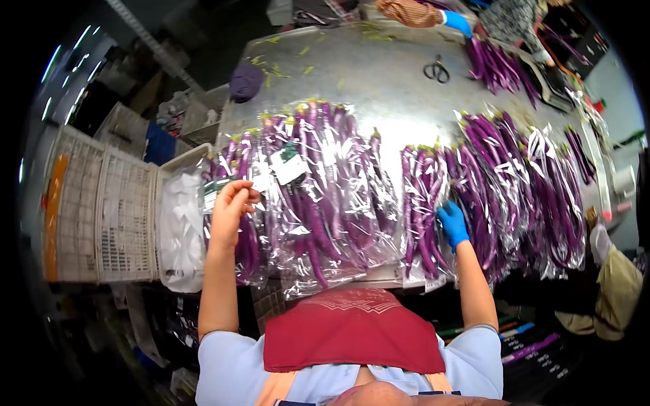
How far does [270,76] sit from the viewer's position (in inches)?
26.11

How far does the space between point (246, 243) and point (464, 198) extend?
0.545m

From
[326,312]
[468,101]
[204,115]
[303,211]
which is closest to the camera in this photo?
[326,312]

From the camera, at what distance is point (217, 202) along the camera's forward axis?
1.008 ft

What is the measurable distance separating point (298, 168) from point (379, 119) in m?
0.337

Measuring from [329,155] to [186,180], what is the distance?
0.671 m

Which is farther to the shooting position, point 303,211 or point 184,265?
point 184,265

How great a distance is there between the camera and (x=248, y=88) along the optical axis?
63.9 centimetres

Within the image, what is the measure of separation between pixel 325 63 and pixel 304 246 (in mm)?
657

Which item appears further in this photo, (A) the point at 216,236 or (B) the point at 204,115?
(B) the point at 204,115

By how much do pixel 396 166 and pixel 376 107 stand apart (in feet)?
0.696

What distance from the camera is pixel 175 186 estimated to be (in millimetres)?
712

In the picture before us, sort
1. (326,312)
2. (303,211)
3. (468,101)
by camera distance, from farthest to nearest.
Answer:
(468,101) > (303,211) > (326,312)

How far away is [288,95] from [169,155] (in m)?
1.051

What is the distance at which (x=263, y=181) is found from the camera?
0.463m

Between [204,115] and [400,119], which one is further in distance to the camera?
[204,115]

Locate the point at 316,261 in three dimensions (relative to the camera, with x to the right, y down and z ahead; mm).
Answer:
(-38, 118, 406)

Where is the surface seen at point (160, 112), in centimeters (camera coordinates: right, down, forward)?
(-160.2, -82.6, 126.4)

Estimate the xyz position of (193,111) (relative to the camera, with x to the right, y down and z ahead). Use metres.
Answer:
(-1.256, -0.808, 1.392)

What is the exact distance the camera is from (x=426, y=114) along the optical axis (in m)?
0.583

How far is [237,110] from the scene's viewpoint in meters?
0.676

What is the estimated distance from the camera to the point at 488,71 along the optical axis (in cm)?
55.5

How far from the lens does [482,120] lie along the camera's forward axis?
0.460 m
